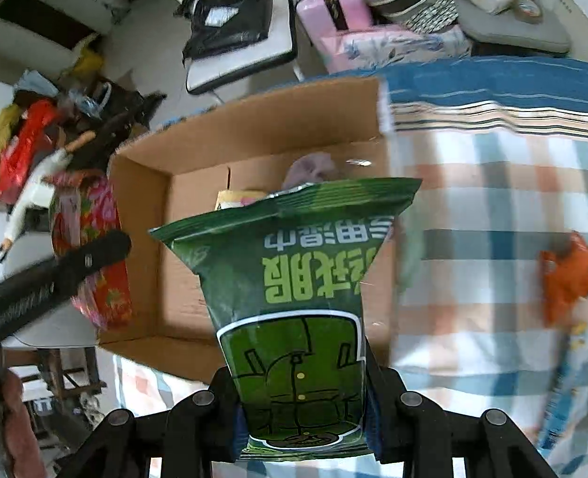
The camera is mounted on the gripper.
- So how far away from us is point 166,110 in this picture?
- 158.9cm
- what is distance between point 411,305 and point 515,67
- 34.4cm
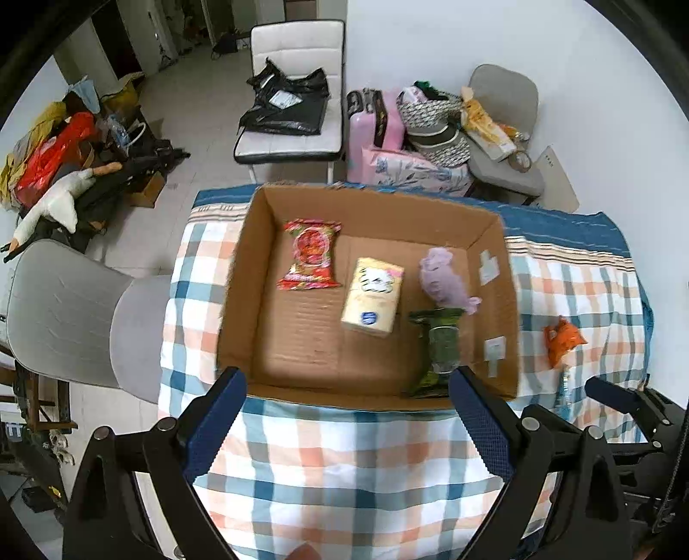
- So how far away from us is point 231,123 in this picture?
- 151.4cm
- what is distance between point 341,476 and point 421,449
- 11.5cm
